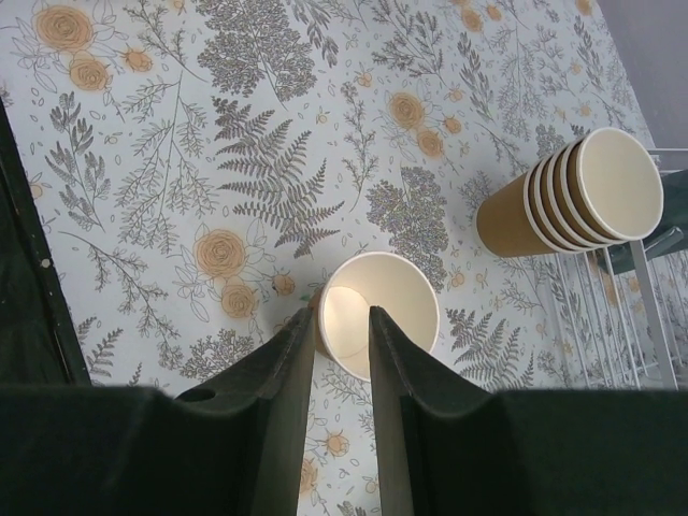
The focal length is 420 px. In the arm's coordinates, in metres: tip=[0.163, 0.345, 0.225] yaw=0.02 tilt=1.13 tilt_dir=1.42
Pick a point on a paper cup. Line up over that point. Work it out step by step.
Paper cup: pixel (507, 233)
Spot straight below the gripper: (255, 340)
Error right in the picture: about 0.214 m
Error up in the picture: about 0.097 m
Picture right, in the arm's axes = (cos(yaw), sin(yaw)) = (cos(0.02), sin(0.02)) = (1.000, 0.020)
Picture up, in the arm's axes = (-sin(yaw), cos(yaw)) = (-0.020, 1.000)
Move = error right * picture right + error up * picture up = 0.214 * (1.000, 0.020) + 0.097 * (-0.020, 1.000) = (0.212, 0.101) m
Target = tip + move = (0.163, 0.345) + (0.212, 0.101) = (0.375, 0.446) m
Distance to move = sqrt(0.212^2 + 0.101^2) = 0.235 m
Lined up already (within 0.02 m)? 0.235 >= 0.02, so no
